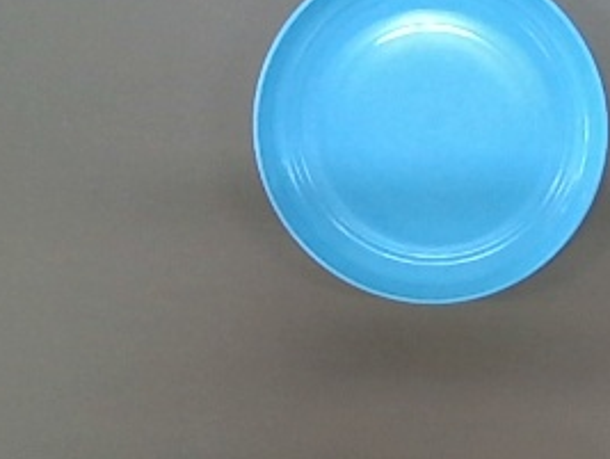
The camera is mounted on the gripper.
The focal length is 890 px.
Report the point-to-point distance between the spot at column 133, row 172 and the spot at column 565, row 131. Report lengths in inches. No need to be exact. Use a full sentence.

The spot at column 133, row 172 and the spot at column 565, row 131 sit about 10 in from each other.

Could you estimate how far the spot at column 188, row 229 is from the camera, in inches? No need to be exact. Use a full sentence.

In this image, the depth of the spot at column 188, row 229 is roughly 22 in.

The spot at column 133, row 172 is how far from the camera, in inches? No need to be exact. Use a full sentence.

In camera coordinates, the spot at column 133, row 172 has a depth of 22 in.

